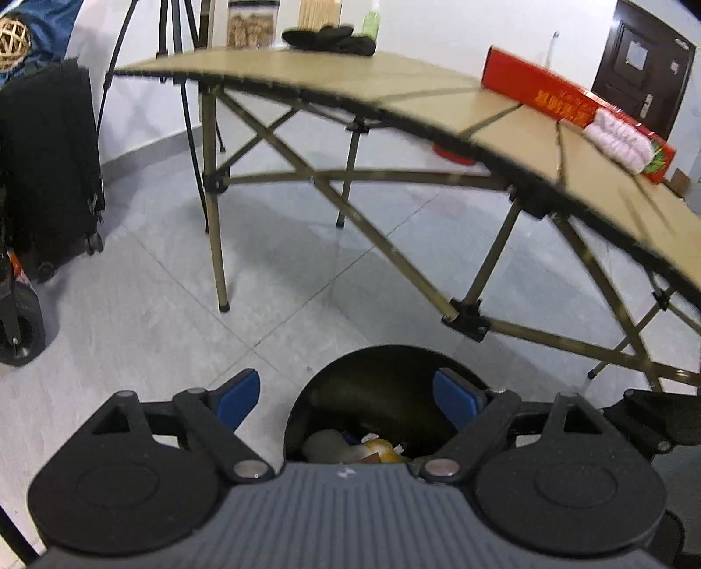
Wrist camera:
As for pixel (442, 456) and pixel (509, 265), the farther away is pixel (509, 265).
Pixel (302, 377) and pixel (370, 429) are 17 cm apart.
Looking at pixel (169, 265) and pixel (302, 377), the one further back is pixel (169, 265).
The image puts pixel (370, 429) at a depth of 48 cm.
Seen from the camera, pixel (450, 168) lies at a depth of 139 cm.
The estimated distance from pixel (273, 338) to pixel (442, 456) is 60 cm.
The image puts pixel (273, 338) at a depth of 64 cm.
